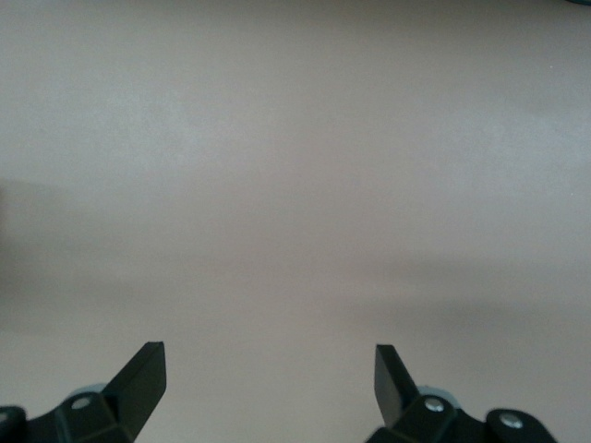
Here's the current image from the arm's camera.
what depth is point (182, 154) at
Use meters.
0.548 meters.
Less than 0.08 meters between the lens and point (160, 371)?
No.
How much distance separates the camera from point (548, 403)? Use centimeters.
57.5 centimeters.
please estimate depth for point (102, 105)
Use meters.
0.543 meters.
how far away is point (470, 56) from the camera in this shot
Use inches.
20.6 inches.
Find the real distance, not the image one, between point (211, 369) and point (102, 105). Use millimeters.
450 millimeters.
